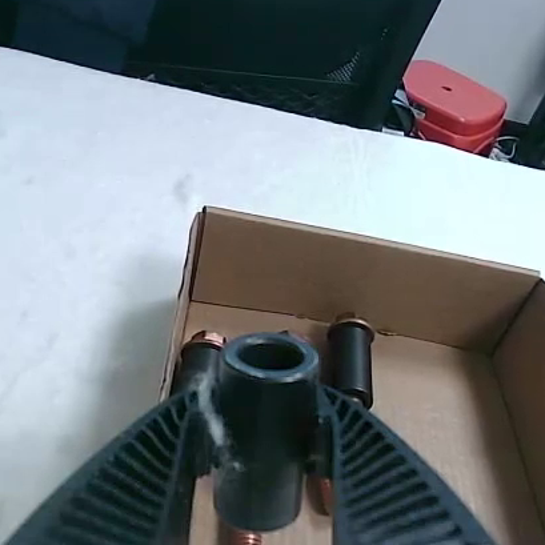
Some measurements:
How long is the black sleeve near (267, 380) please (inches)?
1.7
What's the as-the-crow-flies distance from the cardboard box near (383, 281) to the black sleeve near (267, 380) (inches)?
6.6
the black sleeve near (267, 380) how wide
In inches, please.
0.8
What's the distance from my viewpoint to the black sleeve near (267, 380) (inches)?
4.6
